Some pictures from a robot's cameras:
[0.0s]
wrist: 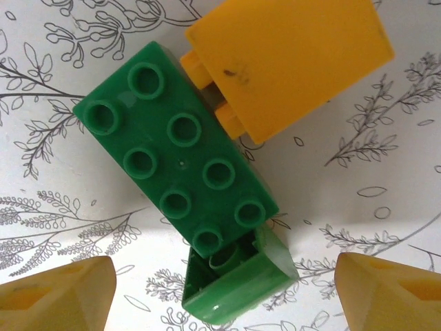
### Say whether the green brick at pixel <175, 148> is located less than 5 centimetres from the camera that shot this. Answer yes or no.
no

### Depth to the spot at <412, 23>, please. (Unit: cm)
8.8 centimetres

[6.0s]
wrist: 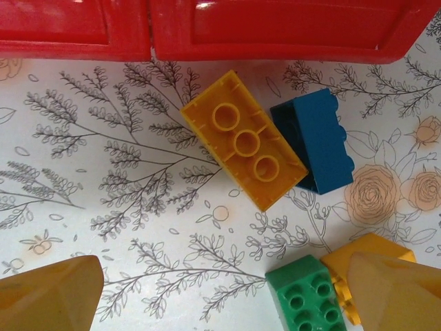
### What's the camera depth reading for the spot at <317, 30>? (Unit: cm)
11.6 centimetres

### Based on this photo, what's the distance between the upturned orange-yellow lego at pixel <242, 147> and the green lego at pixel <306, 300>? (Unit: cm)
9.0 centimetres

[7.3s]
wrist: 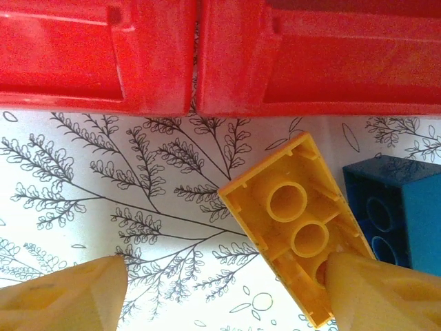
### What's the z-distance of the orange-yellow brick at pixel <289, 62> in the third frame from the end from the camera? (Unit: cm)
6.1 centimetres

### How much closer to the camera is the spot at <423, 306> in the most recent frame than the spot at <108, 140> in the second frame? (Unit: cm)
8.2 centimetres

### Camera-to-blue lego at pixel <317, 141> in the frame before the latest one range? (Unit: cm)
12.6 centimetres

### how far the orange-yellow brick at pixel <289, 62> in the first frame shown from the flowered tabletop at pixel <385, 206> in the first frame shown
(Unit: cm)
8.0 centimetres

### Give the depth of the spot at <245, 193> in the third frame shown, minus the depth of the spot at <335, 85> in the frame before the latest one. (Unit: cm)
-6.8 centimetres

